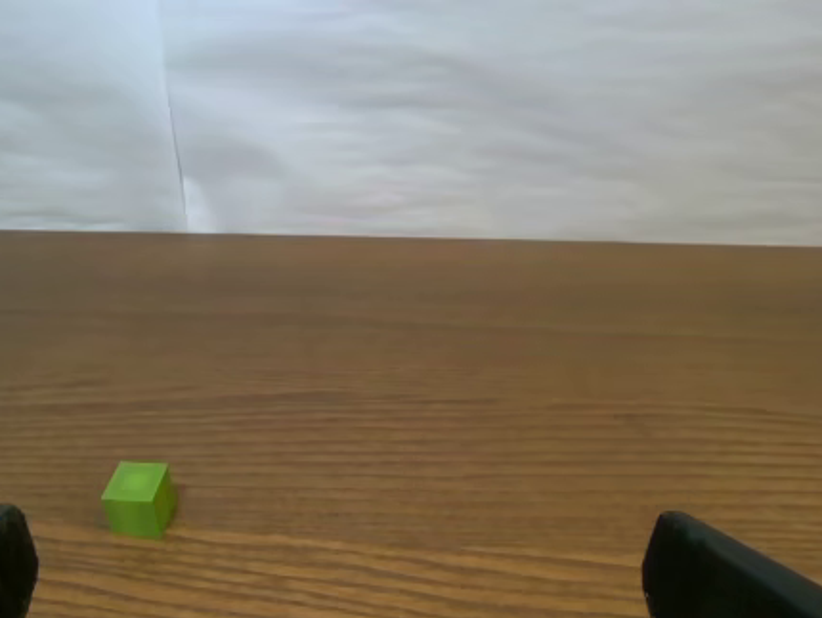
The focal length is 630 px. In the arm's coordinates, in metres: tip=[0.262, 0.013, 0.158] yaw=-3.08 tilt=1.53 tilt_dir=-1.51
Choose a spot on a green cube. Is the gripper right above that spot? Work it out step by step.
Green cube: at (140, 496)
Where the gripper would land: below the image
Error right in the image ≈ -0.102 m
Error up in the image ≈ 0.156 m
Image right, in the arm's axes = (cos(yaw), sin(yaw)) = (cos(-3.08), sin(-3.08)) = (-0.998, -0.062)
Image up, in the arm's axes = (-sin(yaw), cos(yaw)) = (0.062, -0.998)
Move = error right * image right + error up * image up = -0.102 * (-0.998, -0.062) + 0.156 * (0.062, -0.998) = (0.111, -0.149) m
Target = tip + move = (0.262, 0.013) + (0.111, -0.149) = (0.373, -0.136) m
Distance to move = sqrt(0.111^2 + (-0.149)^2) = 0.186 m
Lined up (within 0.02 m)? 0.186 >= 0.02, so no
